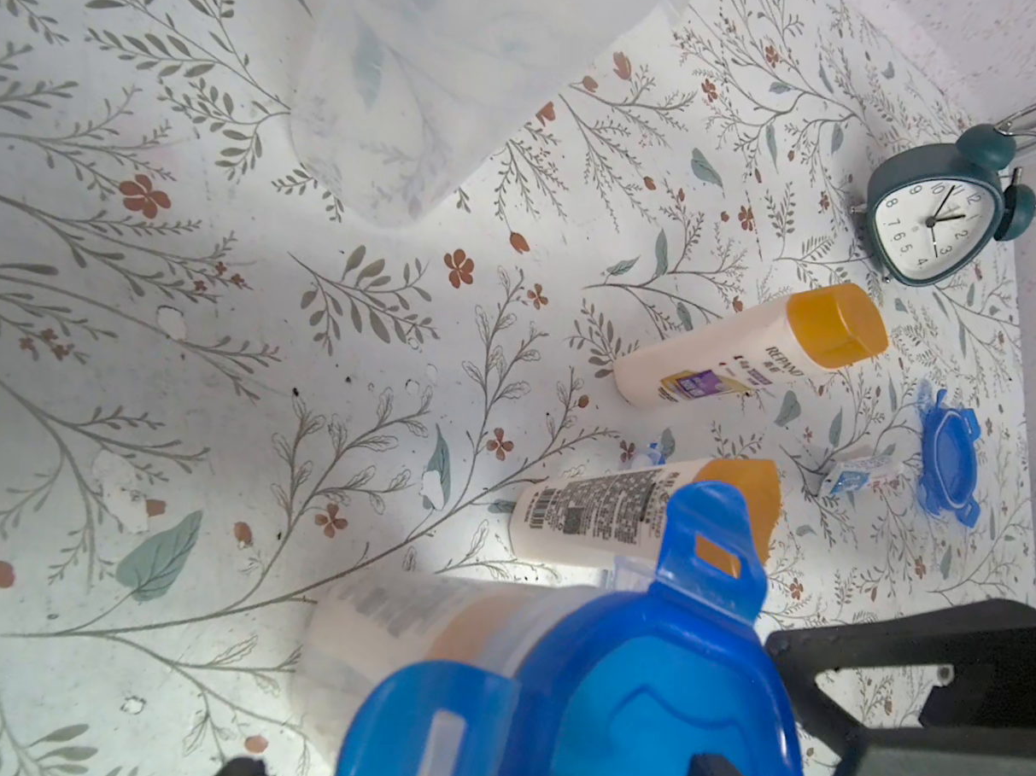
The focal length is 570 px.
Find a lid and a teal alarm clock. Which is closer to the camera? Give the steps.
Lid: at (949, 423), depth ≈ 50.5 cm
Teal alarm clock: at (943, 206), depth ≈ 43.4 cm
Depths: 43.4 < 50.5
Answer: teal alarm clock
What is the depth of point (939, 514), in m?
0.489
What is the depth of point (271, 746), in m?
0.207
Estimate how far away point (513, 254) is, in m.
0.278
